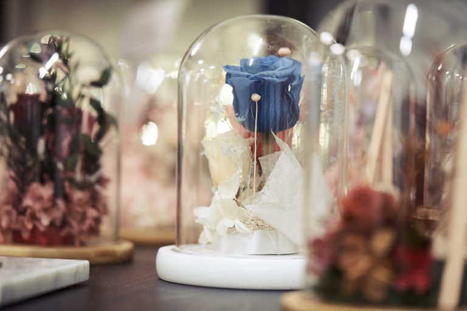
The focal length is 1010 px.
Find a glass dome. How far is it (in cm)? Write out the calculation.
Pixel: (374, 198)
Endpoints: (370, 304), (379, 49)
Apparent span = sqrt((379 - 370)**2 + (304 - 49)**2) = 255 px
Physical span ~ 15.2 cm
Depth = focal length * physical span / apparent span = 1010 * 15.2 / 255 = 60.2 cm
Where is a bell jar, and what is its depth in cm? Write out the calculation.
Pixel: (241, 156)
Endpoints: (229, 285), (256, 15)
Apparent span = sqrt((256 - 229)**2 + (285 - 15)**2) = 271 px
Physical span ~ 20.1 cm
Depth = focal length * physical span / apparent span = 1010 * 20.1 / 271 = 74.9 cm
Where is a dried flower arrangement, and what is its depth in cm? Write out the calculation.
Pixel: (256, 160)
Endpoints: (245, 253), (267, 56)
Apparent span = sqrt((267 - 245)**2 + (253 - 56)**2) = 198 px
Physical span ~ 14.6 cm
Depth = focal length * physical span / apparent span = 1010 * 14.6 / 198 = 74.5 cm
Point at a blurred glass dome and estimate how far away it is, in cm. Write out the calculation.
Pixel: (150, 149)
Endpoints: (146, 240), (154, 56)
Apparent span = sqrt((154 - 146)**2 + (240 - 56)**2) = 184 px
Physical span ~ 19.5 cm
Depth = focal length * physical span / apparent span = 1010 * 19.5 / 184 = 107.0 cm
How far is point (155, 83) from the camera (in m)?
1.10
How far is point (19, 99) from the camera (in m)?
0.87
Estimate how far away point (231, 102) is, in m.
0.76
